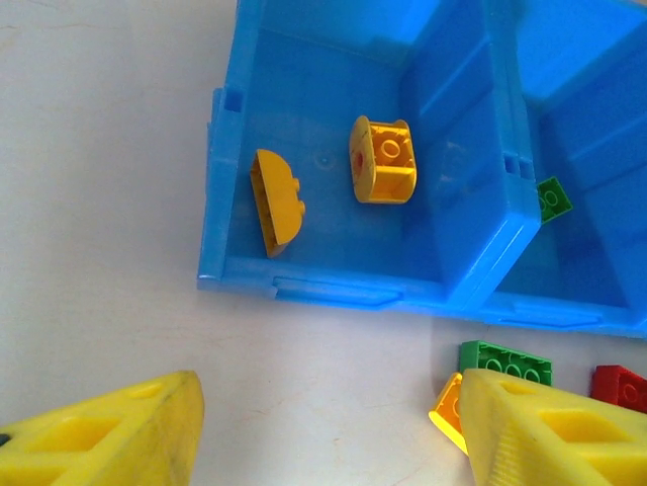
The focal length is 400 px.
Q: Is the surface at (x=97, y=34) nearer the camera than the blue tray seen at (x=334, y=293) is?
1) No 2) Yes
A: 1
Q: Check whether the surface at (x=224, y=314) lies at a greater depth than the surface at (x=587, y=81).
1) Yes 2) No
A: 2
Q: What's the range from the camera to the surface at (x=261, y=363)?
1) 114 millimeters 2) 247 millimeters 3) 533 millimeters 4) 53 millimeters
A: 2
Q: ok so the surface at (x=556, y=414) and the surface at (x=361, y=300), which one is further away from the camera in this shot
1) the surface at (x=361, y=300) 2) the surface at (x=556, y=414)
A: 1
